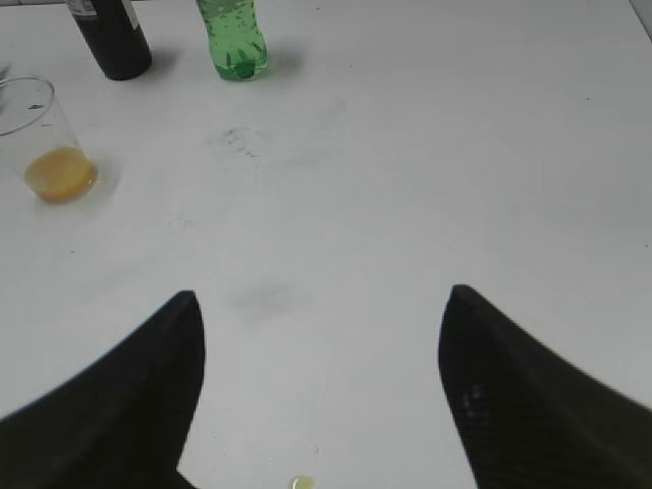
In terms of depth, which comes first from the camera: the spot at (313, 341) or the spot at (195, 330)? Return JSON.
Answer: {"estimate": "spot at (195, 330)"}
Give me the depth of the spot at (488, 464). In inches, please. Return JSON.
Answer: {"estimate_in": 3.8}
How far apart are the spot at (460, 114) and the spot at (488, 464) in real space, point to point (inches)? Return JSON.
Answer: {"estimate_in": 16.9}
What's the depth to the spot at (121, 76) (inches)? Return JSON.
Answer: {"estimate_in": 22.2}
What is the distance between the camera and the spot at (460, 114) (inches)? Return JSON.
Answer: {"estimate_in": 19.1}
